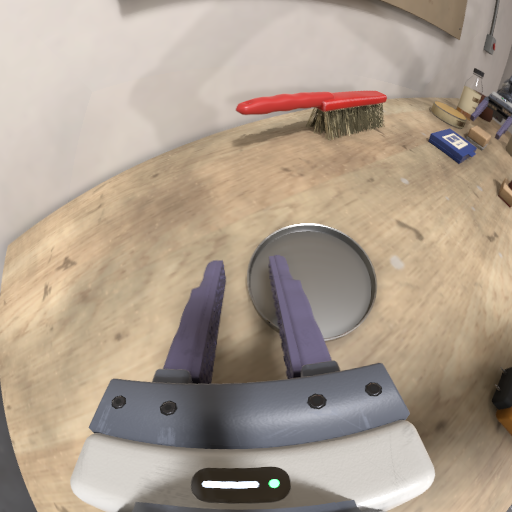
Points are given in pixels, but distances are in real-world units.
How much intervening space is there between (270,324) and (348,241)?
0.342ft

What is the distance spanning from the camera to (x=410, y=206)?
9.43 inches

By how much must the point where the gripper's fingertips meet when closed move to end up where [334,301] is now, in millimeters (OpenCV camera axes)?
(68, 27, 14)

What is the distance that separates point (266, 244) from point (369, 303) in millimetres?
102

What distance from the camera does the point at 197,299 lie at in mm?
118

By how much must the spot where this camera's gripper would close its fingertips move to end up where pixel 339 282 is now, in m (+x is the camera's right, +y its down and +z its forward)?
(0.075, 0.013, 0.023)

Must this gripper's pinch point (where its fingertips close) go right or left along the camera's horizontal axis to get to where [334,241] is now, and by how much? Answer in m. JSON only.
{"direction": "right", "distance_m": 0.078}

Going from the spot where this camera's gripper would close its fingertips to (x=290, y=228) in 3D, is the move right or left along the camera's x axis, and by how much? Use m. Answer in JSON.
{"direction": "right", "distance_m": 0.037}

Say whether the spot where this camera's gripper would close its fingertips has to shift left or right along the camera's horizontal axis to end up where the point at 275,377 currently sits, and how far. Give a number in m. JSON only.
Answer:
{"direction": "right", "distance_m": 0.020}

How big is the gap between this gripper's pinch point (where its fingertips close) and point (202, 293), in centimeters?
5.1

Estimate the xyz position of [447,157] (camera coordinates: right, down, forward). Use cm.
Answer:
(33.7, -17.3, 30.8)

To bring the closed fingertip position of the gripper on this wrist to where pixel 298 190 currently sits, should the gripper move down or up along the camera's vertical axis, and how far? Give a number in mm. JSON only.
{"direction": "up", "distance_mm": 80}

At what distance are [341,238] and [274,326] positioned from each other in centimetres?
10.4

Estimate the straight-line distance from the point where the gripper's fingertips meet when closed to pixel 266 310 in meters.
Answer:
0.038

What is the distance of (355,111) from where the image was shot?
0.310 metres

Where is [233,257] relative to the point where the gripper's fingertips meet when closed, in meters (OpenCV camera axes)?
(-0.013, -0.008, 0.042)

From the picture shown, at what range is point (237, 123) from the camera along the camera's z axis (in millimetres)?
349

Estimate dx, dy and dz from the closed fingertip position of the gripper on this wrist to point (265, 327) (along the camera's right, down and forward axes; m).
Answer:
(0.013, 0.044, 0.007)

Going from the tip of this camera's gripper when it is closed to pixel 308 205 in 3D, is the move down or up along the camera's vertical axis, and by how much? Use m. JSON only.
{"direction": "up", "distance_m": 0.061}

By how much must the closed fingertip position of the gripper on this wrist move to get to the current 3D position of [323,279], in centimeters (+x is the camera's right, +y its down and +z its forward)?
(6.2, 1.0, 2.5)
